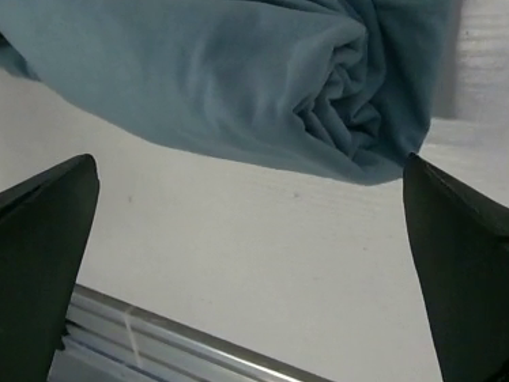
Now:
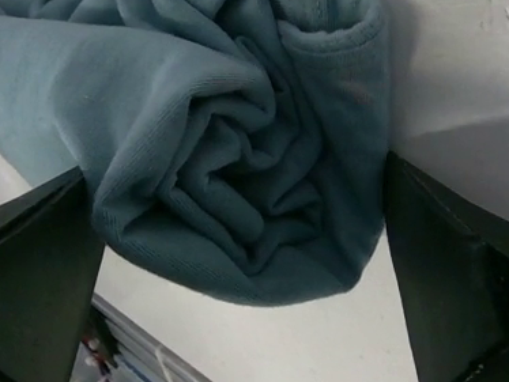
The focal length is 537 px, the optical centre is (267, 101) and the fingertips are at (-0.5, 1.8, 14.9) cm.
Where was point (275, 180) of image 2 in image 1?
[354, 102]
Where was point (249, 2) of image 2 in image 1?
out of view
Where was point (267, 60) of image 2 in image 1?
[357, 7]
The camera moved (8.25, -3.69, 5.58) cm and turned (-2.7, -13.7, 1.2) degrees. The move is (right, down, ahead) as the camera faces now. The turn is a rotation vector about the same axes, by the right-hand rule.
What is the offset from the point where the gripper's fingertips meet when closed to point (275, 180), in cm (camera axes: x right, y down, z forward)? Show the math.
In image 1: (354, 102)
Lens distortion: small
Without the rotation = (354, 102) rotated by (2.7, 13.7, -1.2) degrees = (494, 72)
Shift in x = 494 − 275 = 219 px
Pixels from centre = 494 − 267 = 227 px
Depth = (focal length × move right − pixels from centre × move ahead) / shift = (537 × 8.25 − 227 × 5.58) / 219 = (4430.25 − 1266.66) / 219 = 3163.59 / 219 = 14.4 cm
Right of the camera = (x − centre x) × depth / focal length = (275 − 267) × 14.4 / 537 = 0.2 cm
Down from the camera = (y − centre y) × depth / focal length = (180 − 101) × 14.4 / 537 = 2.1 cm
Offset = (right, down, depth) − fingertips = (0.2, 2.1, 14.4) − (-0.5, 1.8, 14.9) = (0.7, 0.3, -0.5) cm
Between the fingers? yes
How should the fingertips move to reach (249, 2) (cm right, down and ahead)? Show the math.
In image 1: out of view, so can't triangulate
Estimated depth ≈ 14.1 cm
Right of the camera = (x − centre x) × depth / focal length = (249 − 267) × 14.1 / 537 = -0.5 cm
Down from the camera = (y − centre y) × depth / focal length = (2 − 101) × 14.1 / 537 = -2.6 cm
Offset = (right, down, depth) − fingertips = (-0.5, -2.6, 14.1) − (-0.5, 1.8, 14.9) = (0.0, -4.4, -0.8) cm
Between the fingers? no
